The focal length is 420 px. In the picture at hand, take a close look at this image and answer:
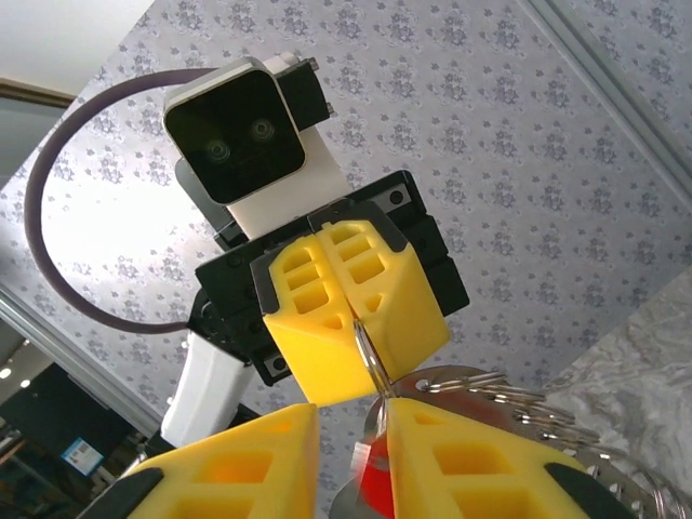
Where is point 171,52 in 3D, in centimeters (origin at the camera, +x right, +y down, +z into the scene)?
(-29.3, -34.6, 69.7)

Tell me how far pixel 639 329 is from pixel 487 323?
24.0cm

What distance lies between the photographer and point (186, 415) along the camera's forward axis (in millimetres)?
395

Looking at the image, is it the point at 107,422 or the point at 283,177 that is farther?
the point at 107,422

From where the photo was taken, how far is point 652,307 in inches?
27.14

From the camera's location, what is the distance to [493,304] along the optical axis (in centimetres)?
78.3

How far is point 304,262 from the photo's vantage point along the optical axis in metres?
0.152

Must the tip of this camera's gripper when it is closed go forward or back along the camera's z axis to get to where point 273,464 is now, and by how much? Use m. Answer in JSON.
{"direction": "back", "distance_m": 0.027}

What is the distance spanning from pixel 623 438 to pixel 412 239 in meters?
0.565

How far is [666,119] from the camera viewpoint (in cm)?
66.9

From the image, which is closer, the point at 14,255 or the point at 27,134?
the point at 14,255

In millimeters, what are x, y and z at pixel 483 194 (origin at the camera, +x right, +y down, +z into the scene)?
(240, -116, 741)

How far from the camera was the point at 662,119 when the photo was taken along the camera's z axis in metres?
0.674

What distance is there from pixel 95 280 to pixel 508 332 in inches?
30.77

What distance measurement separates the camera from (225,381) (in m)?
0.363

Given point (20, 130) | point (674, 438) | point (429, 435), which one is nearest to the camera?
point (429, 435)

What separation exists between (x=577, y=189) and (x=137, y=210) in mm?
782

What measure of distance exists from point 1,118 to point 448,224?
7.832 feet

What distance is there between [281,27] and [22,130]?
7.366 ft

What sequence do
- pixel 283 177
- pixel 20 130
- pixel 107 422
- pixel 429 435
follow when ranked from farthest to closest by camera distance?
pixel 20 130 → pixel 107 422 → pixel 283 177 → pixel 429 435

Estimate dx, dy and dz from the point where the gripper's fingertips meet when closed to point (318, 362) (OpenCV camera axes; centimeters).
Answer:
(-0.9, -0.7, 2.5)

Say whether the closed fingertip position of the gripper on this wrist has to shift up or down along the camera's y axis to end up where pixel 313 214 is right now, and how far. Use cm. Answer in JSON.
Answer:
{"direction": "up", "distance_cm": 5.4}

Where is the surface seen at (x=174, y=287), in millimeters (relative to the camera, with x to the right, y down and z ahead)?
(-322, 50, 784)

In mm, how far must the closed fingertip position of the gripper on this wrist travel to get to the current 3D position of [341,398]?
27

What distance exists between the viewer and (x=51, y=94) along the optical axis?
2245 mm

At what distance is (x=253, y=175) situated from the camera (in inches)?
6.51

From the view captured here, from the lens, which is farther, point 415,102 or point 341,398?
point 415,102
